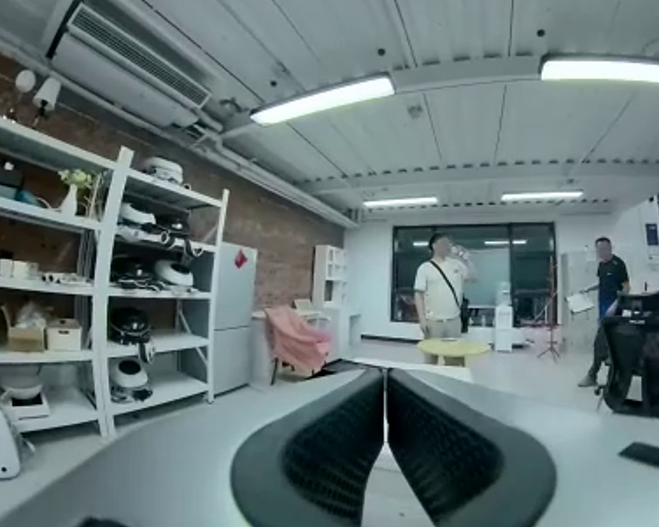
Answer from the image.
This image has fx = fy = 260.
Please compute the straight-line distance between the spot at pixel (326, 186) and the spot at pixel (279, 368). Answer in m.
2.96
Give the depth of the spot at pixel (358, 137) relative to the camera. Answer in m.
2.99
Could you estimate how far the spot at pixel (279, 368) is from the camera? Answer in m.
3.53
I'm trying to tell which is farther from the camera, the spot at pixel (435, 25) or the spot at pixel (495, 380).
spot at pixel (495, 380)
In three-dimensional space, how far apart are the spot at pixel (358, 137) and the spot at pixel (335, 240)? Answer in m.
3.17
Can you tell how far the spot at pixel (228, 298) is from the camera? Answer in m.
2.71
